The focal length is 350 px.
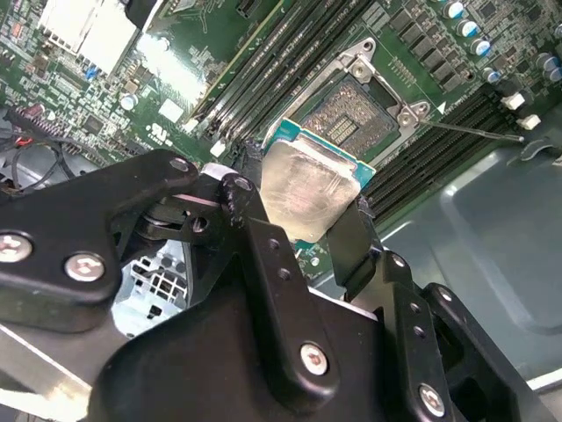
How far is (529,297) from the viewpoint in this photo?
176 millimetres

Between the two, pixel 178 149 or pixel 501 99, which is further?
pixel 178 149

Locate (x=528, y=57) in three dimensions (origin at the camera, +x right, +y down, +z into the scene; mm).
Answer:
(152, -93, 210)

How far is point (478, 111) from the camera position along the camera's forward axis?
0.226 meters

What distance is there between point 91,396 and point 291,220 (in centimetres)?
11.1

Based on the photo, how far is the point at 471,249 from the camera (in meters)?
0.218

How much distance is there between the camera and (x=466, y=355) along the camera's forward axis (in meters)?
0.095

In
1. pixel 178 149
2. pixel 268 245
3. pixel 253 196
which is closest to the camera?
pixel 268 245

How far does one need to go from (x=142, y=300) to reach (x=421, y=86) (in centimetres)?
22.8

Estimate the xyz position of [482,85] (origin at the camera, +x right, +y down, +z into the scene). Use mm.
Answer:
(129, -79, 219)

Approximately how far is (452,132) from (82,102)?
251mm

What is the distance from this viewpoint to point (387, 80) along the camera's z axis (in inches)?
8.63

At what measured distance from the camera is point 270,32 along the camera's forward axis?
20.4 centimetres

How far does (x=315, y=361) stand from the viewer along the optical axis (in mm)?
62

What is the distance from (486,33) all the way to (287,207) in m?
0.165

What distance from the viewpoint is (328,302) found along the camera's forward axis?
0.290ft

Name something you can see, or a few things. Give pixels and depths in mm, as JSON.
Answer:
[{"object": "cpu", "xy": [309, 186], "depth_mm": 143}]

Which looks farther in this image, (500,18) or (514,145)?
(514,145)
